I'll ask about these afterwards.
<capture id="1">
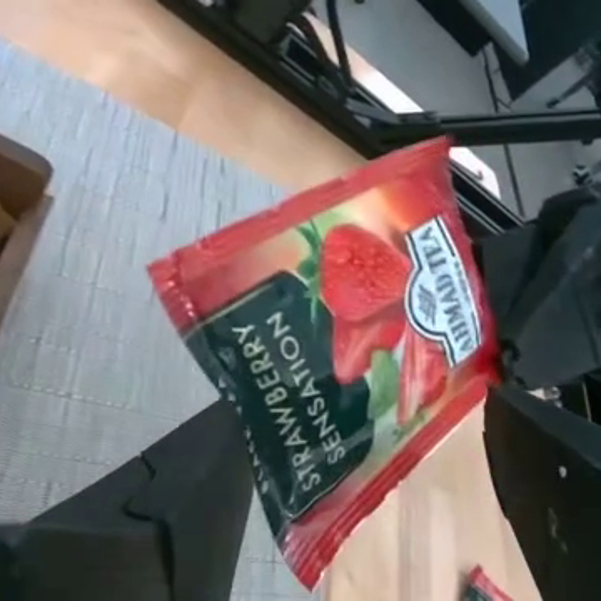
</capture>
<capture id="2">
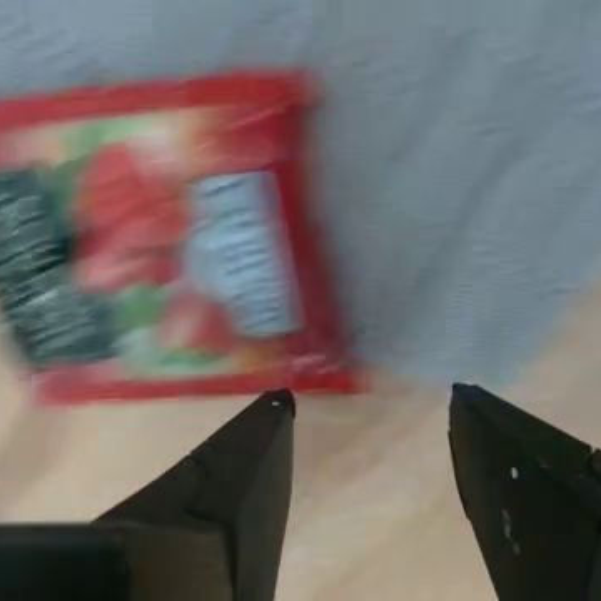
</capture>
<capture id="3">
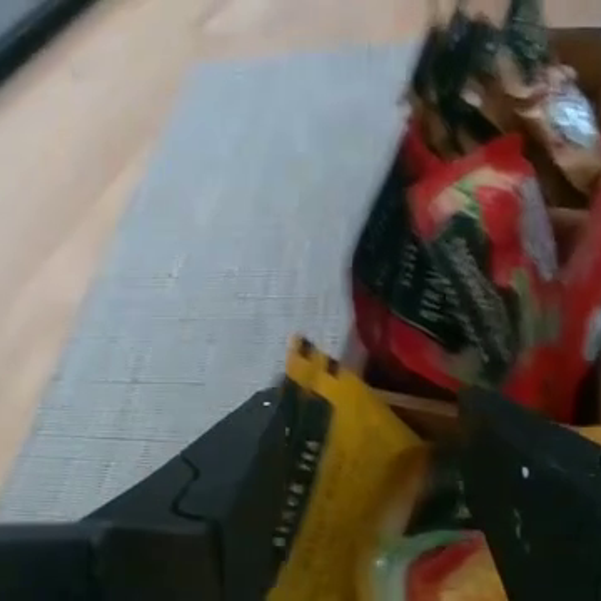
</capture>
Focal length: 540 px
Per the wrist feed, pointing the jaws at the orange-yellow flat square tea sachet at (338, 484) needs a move down.
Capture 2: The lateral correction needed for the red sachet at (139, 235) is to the left.
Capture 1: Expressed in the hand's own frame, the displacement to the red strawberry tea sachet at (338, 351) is 0.2 inches left, 0.4 inches up and 0.0 inches back.
